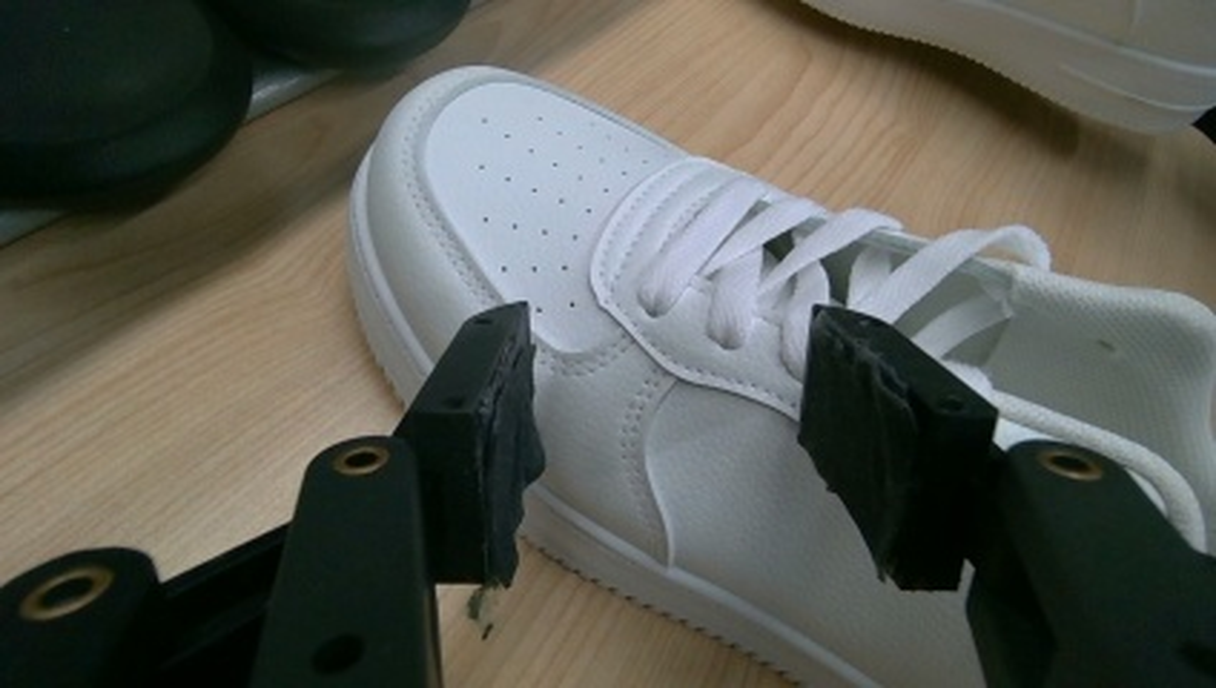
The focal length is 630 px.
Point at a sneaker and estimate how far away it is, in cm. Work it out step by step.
Location: (526, 199)
Opposite edges: (701, 626), (827, 209)
Size in pixels = √((827 - 701)² + (626 - 209)²) = 436 px
Real size ≈ 10.2 cm
Depth = focal length × real size / size in pixels = 630 × 10.2 / 436 = 14.7 cm
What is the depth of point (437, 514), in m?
0.07
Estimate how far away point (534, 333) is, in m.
0.12
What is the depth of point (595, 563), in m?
0.15
